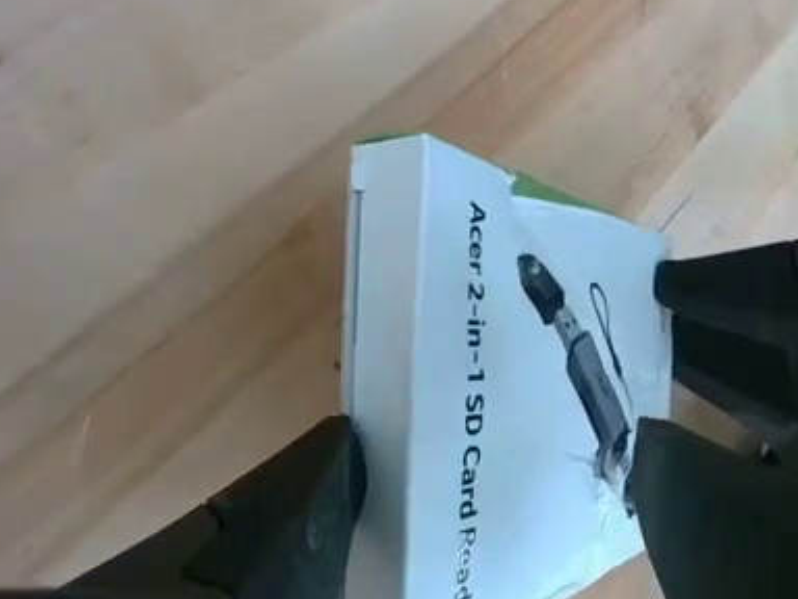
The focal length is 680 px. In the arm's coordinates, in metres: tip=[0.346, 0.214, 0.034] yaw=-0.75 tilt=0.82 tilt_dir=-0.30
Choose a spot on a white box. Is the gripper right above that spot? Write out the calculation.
White box: pixel (497, 525)
Spot straight below the gripper: (497, 453)
Error right in the picture ≈ 0.002 m
Error up in the picture ≈ -0.012 m
Picture right, in the arm's axes = (cos(yaw), sin(yaw)) = (cos(-0.75), sin(-0.75)) = (0.732, -0.682)
Picture up, in the arm's axes = (-sin(yaw), cos(yaw)) = (0.682, 0.732)
Move = error right × picture right + error up × picture up = 0.002 × (0.732, -0.682) + (-0.012) × (0.682, 0.732) = (-0.007, -0.010) m
Target = tip + move = (0.346, 0.214) + (-0.007, -0.010) = (0.339, 0.204) m
Length of the move = √((-0.007)² + (-0.010)²) = 0.012 m
Lined up (within 0.02 m)? 0.012 < 0.02, so yes
